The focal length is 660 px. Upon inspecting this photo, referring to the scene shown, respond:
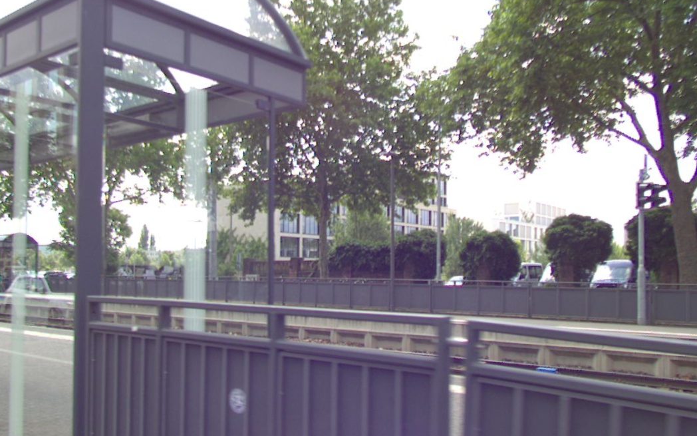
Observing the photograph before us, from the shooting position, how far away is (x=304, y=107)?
4.86m

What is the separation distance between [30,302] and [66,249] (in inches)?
27.7

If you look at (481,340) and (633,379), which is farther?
(481,340)

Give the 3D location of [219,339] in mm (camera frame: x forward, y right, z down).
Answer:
(16772, -3355, 3033)

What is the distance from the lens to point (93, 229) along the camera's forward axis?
3.36 meters

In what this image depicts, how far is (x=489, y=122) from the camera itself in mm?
25925

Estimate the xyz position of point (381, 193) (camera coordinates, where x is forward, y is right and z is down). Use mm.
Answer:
(29883, 1420, -1039)

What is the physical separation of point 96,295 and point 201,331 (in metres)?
15.6

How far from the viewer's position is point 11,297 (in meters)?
3.74

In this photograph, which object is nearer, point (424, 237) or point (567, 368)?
point (567, 368)

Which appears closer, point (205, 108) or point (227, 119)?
point (205, 108)

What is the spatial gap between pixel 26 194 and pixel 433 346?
11.3m

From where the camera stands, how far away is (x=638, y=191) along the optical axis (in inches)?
608

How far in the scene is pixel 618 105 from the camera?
28556 millimetres

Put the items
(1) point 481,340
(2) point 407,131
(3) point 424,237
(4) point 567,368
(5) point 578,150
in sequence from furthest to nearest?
(3) point 424,237 → (5) point 578,150 → (2) point 407,131 → (1) point 481,340 → (4) point 567,368

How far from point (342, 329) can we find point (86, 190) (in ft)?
41.2

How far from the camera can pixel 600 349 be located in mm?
12182

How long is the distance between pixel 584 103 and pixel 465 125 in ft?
13.3

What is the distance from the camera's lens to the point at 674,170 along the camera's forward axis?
24205mm

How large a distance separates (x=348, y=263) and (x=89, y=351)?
34968 millimetres

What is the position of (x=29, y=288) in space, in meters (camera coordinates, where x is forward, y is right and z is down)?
(3.72, -1.86, 0.40)

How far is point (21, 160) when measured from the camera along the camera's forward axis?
3772 mm

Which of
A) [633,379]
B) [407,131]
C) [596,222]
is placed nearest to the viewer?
[633,379]
